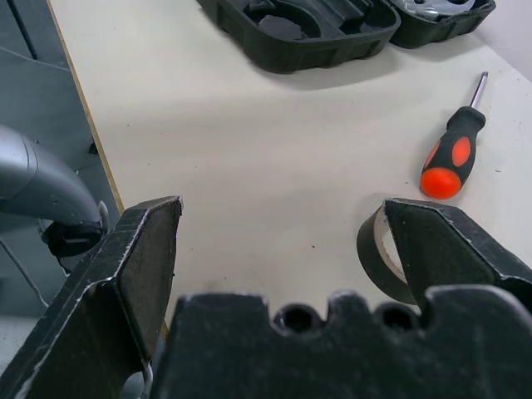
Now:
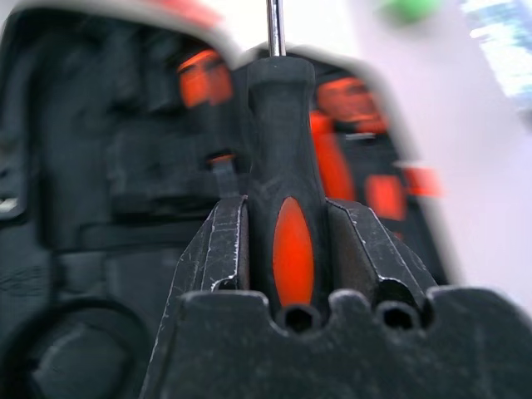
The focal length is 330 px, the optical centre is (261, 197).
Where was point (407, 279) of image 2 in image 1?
on the gripper
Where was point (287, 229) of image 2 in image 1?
out of view
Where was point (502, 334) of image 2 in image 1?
on the gripper
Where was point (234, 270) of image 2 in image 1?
on the gripper
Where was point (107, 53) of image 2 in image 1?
out of view
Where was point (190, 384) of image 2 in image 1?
on the gripper
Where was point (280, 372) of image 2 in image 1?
on the gripper
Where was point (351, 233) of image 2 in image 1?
on the gripper
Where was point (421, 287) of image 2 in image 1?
on the gripper
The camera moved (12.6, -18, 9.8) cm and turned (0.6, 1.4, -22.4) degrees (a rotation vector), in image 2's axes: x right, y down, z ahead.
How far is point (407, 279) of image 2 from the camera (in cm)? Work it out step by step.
Same point in image 1: it moves with the camera, so can't triangulate
Depth ≈ 6.1 cm
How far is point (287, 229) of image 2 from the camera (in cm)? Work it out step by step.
Same point in image 1: out of view, so can't triangulate
Depth ≈ 8.6 cm
